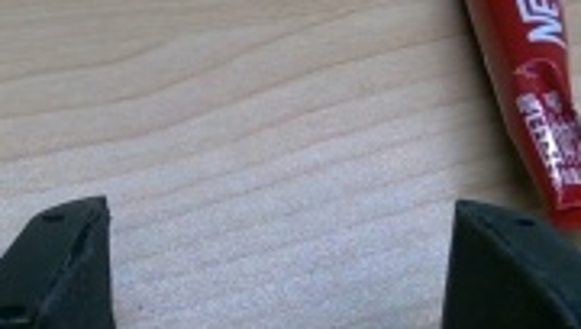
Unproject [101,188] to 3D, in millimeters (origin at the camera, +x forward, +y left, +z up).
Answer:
(118, 33, -4)

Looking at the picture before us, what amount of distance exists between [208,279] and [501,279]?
48mm

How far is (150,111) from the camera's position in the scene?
0.129 metres

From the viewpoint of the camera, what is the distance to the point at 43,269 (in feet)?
0.227

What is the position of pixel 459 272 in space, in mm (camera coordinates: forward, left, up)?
(91, -21, -14)

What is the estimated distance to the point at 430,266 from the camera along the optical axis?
0.397 ft

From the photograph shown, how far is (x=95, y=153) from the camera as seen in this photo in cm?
12.2

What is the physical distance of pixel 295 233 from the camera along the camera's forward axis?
0.120 meters

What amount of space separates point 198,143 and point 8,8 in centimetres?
5.0

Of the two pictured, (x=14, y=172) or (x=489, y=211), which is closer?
(x=489, y=211)

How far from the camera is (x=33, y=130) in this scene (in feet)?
0.400

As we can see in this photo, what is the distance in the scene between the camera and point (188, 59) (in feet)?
0.455

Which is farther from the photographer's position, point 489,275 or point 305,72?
point 305,72

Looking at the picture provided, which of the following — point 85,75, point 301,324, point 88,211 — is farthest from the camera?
point 85,75

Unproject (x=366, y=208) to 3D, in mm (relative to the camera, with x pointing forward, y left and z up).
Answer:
(126, -13, -8)

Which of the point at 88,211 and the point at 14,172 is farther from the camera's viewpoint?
the point at 14,172

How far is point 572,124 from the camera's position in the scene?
0.125 metres

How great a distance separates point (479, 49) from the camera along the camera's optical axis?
6.11 inches

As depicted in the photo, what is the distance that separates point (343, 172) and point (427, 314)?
30mm

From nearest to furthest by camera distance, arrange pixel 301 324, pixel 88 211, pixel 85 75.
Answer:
pixel 88 211 < pixel 301 324 < pixel 85 75

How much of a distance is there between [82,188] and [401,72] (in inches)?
2.72

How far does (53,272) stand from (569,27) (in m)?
0.135
